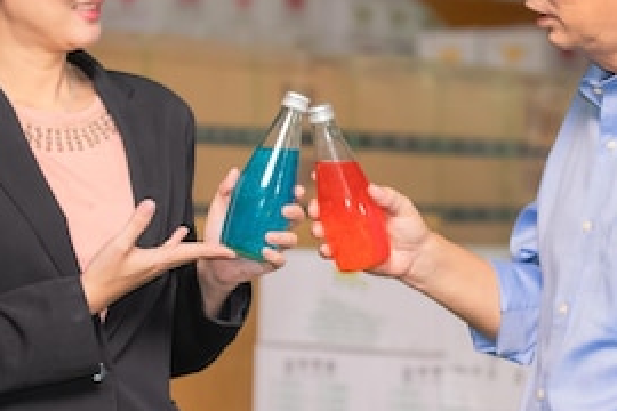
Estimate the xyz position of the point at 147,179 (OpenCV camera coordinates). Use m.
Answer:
(-0.20, -0.03, 2.31)

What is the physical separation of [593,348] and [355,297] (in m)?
2.01

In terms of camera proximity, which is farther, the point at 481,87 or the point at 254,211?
the point at 481,87

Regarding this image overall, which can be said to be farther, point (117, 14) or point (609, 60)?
point (117, 14)

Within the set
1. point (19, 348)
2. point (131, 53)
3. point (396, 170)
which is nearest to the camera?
point (19, 348)

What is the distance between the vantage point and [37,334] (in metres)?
2.12

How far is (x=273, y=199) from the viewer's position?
2320 mm

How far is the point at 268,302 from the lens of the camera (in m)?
4.26

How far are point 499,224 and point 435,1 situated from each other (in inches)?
90.6

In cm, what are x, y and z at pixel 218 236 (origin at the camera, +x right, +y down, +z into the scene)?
(-11, 4, 234)

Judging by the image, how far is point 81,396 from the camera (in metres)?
2.20

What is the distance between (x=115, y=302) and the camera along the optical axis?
2266mm

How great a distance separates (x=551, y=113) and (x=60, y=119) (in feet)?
13.6

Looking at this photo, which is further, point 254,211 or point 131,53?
point 131,53

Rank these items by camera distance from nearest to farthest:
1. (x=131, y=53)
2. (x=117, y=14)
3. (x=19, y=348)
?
1. (x=19, y=348)
2. (x=131, y=53)
3. (x=117, y=14)

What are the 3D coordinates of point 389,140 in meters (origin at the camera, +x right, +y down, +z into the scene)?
(0.24, -0.19, 5.53)

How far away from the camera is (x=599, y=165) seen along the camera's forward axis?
2.20 m

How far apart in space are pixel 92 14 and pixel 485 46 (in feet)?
15.4

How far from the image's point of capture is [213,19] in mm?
7465

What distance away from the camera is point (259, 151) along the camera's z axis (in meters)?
2.35

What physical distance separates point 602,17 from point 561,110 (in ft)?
13.8

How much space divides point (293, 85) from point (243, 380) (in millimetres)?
1006

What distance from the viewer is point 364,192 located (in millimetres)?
2450
